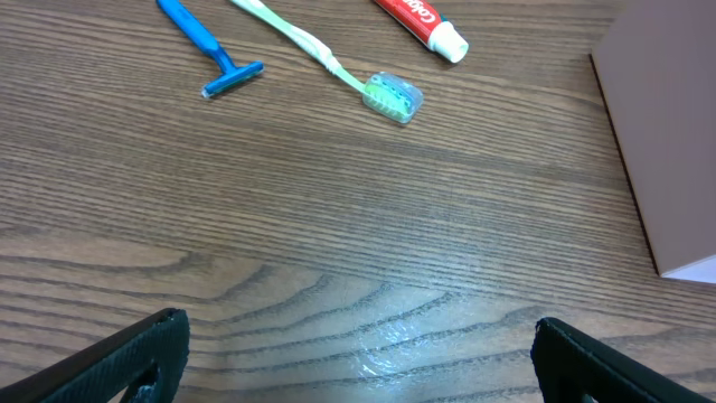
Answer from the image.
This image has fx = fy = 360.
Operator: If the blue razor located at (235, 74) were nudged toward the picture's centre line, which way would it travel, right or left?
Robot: right
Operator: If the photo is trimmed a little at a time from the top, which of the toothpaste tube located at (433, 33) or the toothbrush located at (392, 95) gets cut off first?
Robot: the toothpaste tube
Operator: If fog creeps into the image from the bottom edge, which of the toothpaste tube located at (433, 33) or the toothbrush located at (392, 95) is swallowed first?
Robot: the toothbrush
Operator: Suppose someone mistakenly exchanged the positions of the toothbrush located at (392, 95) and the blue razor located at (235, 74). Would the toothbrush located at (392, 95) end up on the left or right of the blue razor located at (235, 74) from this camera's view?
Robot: left
